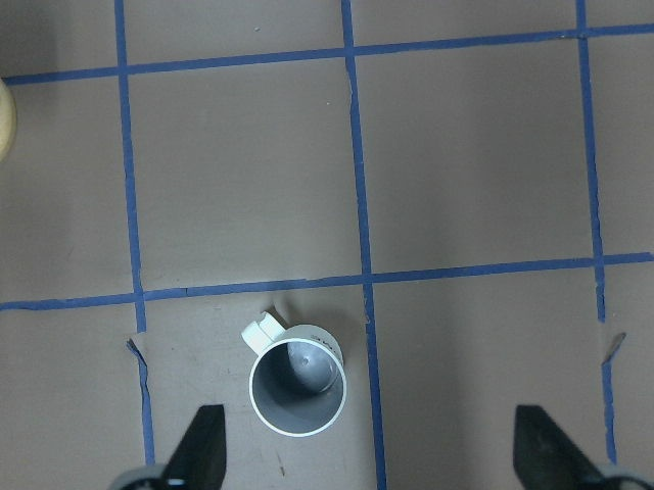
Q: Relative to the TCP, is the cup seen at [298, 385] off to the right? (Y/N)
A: N
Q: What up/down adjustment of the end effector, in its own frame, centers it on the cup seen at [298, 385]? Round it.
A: It's 5 in down.
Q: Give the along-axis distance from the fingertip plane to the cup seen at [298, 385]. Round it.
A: About 13 in, forward only.
